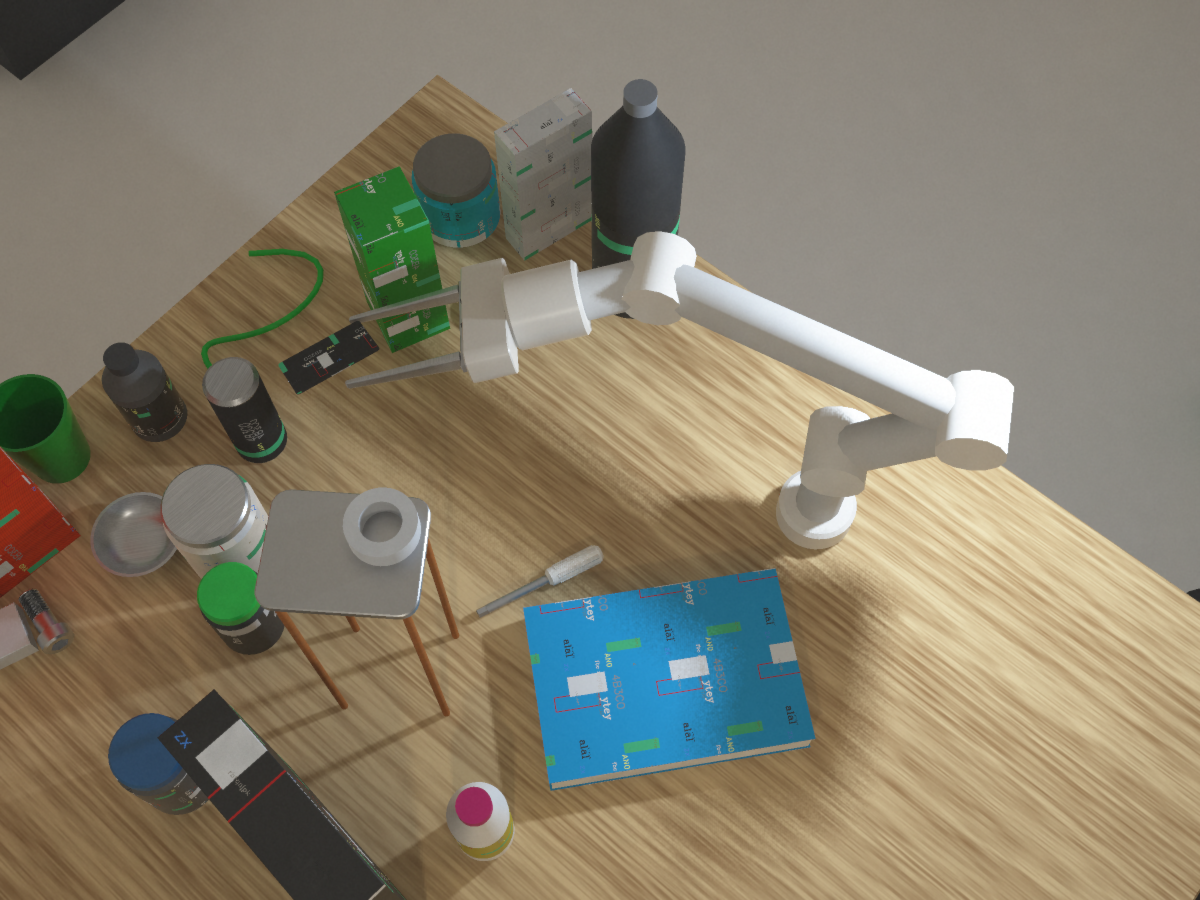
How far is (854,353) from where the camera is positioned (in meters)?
1.122

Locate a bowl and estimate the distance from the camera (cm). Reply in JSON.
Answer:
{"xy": [131, 536], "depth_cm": 132.7}

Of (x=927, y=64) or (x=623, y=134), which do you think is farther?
(x=927, y=64)

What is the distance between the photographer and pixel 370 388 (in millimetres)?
1402

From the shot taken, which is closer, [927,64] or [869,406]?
[869,406]

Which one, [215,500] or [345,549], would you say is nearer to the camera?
[345,549]

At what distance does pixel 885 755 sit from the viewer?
1.238m

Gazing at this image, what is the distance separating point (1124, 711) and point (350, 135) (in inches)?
72.29

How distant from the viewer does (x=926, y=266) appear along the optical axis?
2440 millimetres

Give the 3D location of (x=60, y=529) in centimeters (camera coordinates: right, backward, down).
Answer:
(-52.1, -129.8, 7.7)

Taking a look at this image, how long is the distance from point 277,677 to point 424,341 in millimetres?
384

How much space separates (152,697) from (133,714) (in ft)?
0.073

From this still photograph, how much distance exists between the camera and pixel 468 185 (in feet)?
4.578

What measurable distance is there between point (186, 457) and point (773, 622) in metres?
0.614

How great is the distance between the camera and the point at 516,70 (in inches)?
103.72

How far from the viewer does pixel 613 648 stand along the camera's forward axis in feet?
4.091

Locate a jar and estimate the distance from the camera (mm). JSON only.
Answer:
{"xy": [152, 766], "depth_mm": 1121}

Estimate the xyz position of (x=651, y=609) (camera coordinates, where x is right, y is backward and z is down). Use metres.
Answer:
(0.048, -1.263, 0.150)

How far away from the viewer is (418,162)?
1408 mm
